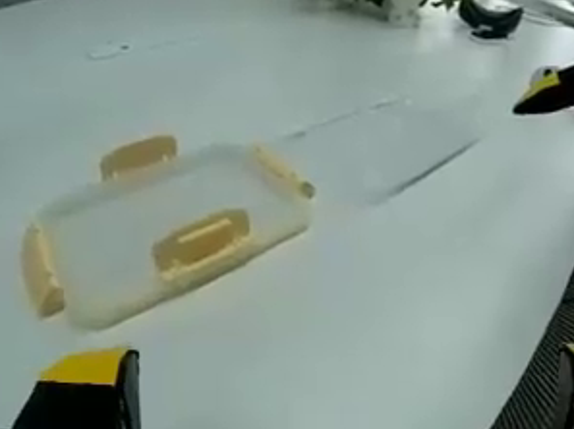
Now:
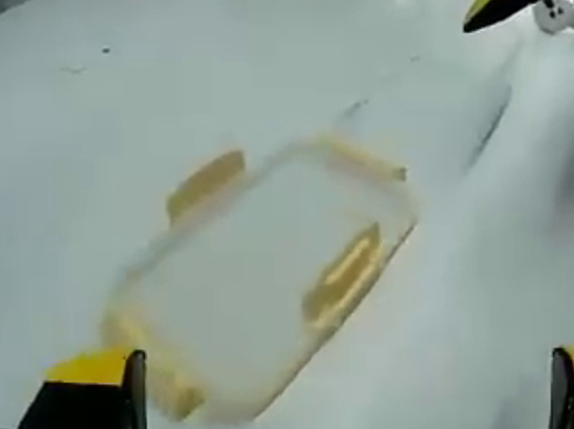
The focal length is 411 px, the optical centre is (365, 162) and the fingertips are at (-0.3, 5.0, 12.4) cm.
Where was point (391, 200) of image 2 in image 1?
[286, 207]
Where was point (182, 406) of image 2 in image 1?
[47, 305]
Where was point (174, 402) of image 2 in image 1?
[43, 299]
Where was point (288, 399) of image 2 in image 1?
[130, 327]
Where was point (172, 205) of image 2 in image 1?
[106, 165]
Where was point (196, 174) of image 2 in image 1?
[130, 145]
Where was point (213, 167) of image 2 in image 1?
[146, 143]
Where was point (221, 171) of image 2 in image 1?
[153, 149]
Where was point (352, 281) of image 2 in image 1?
[210, 252]
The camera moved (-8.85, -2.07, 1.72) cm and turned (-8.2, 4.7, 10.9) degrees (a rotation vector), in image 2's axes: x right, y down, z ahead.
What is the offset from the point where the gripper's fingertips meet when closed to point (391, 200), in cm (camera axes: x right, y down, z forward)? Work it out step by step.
Match in image 1: (286, 207)
Lens distortion: small
With the camera's turn undone = (286, 207) rotated by (8.2, -4.7, -10.9) degrees = (256, 166)
Parallax in x = 256 - 391 = -135 px
Pixels from centre = 256 - 365 = -109 px
Depth = (focal length × move right - pixels from centre × move ahead) / parallax = (411 × (-8.85) - (-109) × 1.72) / (-135) = (-3637.35 - (-187.48)) / (-135) = -3449.87 / (-135) = 25.6 cm
Right of the camera = (x - centre x) × depth / focal length = (391 - 365) × 25.6 / 411 = 1.6 cm
Down from the camera = (y - centre y) × depth / focal length = (200 - 162) × 25.6 / 411 = 2.4 cm
From the fingertips = (right, down, depth) - fingertips = (1.6, 2.4, 25.6) - (-0.3, 5.0, 12.4) = (1.9, -2.6, 13.2) cm
Is that point where the fingertips would close? no
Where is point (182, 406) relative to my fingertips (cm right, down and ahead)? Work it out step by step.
Match in image 1: (47, 305)
Lens distortion: too large to triangulate
Depth by eye ≈ 14.3 cm
Right of the camera ≈ -8.0 cm
Down from the camera ≈ 10.7 cm
From the fingertips = (right, down, depth) - fingertips = (-8.0, 10.7, 14.3) - (-0.3, 5.0, 12.4) = (-7.7, 5.7, 1.9) cm
Is that point where the fingertips would close? no
